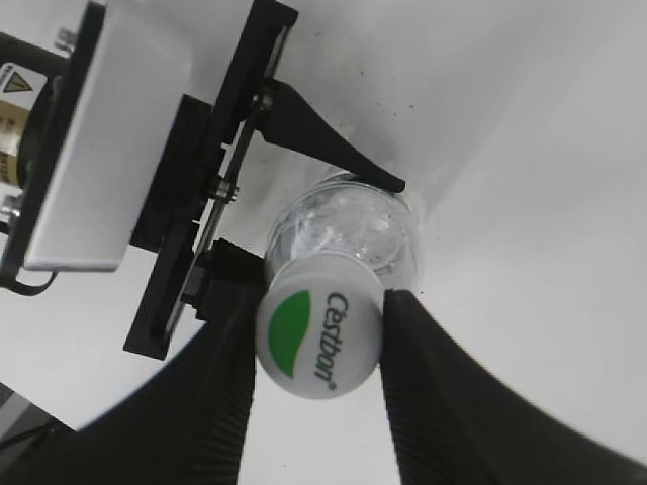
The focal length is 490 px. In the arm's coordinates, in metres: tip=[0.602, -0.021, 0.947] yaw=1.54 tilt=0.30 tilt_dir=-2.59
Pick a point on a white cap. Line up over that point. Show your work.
White cap: at (318, 338)
Going straight down, the gripper lands at: (321, 328)
Error right in the image ≈ 0.001 m
Error up in the image ≈ 0.001 m
Image right, in the arm's axes = (cos(yaw), sin(yaw)) = (cos(1.54), sin(1.54)) = (0.031, 1.000)
Image up, in the arm's axes = (-sin(yaw), cos(yaw)) = (-1.000, 0.031)
Move = error right * image right + error up * image up = 0.001 * (0.031, 1.000) + 0.001 * (-1.000, 0.031) = (-0.001, 0.001) m
Target = tip + move = (0.602, -0.021) + (-0.001, 0.001) = (0.601, -0.020) m
Distance to move = sqrt((-0.001)^2 + 0.001^2) = 0.001 m
Lined up before moving (within 0.02 m)? 0.001 < 0.02, so yes
